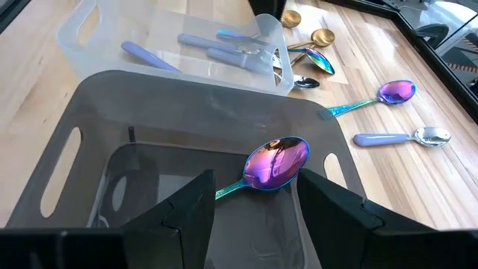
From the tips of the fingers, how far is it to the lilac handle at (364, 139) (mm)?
It measures 257 millimeters.
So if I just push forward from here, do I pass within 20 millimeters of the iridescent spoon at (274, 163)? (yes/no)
no
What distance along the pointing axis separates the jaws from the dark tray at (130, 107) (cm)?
9.4 centimeters ahead.
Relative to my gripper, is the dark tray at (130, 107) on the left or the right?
Left, that's it.
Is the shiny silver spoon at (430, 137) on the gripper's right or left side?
Right.
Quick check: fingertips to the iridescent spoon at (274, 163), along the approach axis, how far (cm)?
9.0 centimeters more.
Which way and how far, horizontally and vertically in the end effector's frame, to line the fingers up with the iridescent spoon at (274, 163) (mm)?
To center the iridescent spoon at (274, 163) on the tool axis, the gripper moves 21 millimeters to the right and 38 millimeters down.
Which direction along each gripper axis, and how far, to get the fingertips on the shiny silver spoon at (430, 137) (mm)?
The gripper should go 269 millimeters to the right, 67 millimeters down and 229 millimeters forward.
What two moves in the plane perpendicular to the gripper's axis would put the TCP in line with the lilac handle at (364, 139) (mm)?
In the gripper's frame, pointing the fingers straight at the lilac handle at (364, 139) calls for a shift of 154 millimeters to the right and 58 millimeters down.
